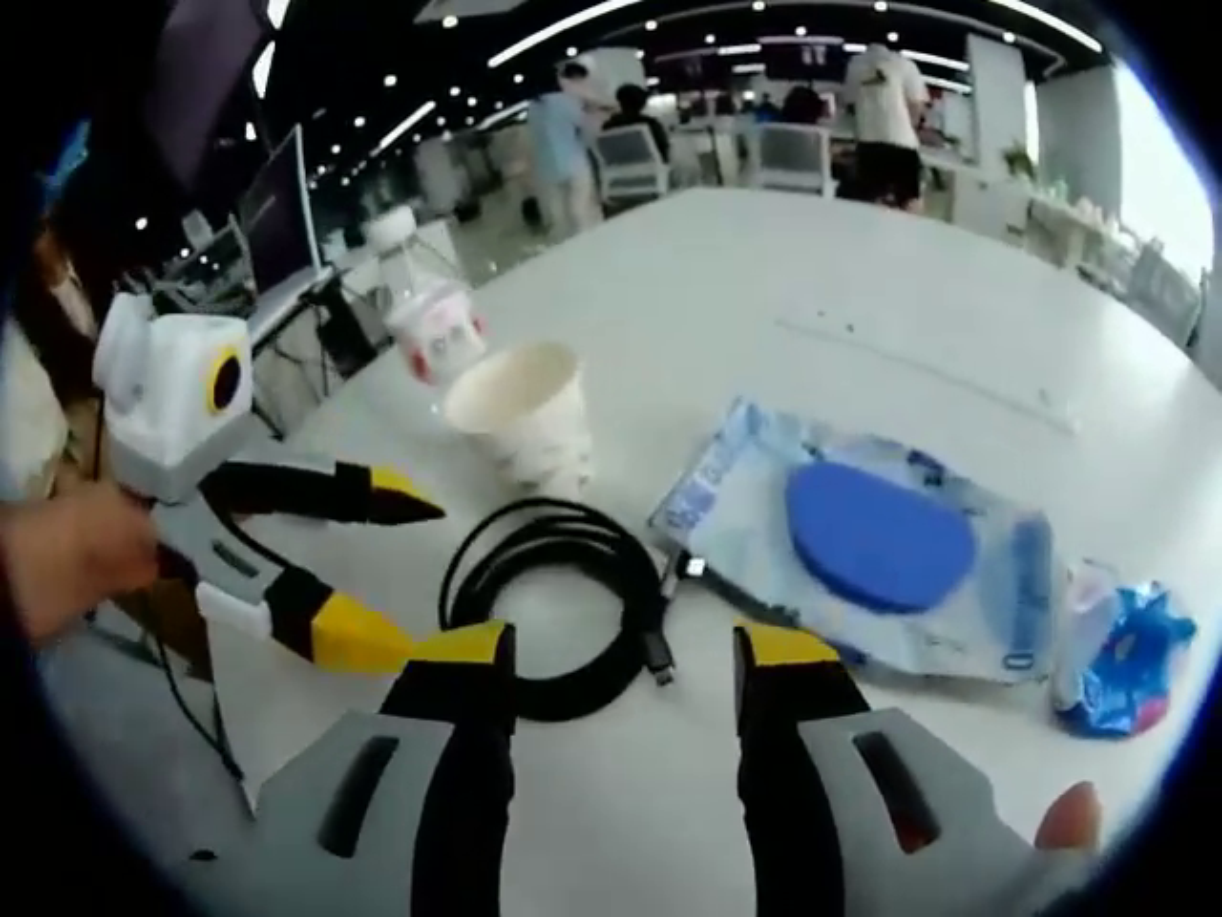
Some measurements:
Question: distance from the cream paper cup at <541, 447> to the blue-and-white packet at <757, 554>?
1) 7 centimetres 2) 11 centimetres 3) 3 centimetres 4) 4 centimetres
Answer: 2

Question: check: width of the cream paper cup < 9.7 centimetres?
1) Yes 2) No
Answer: 1

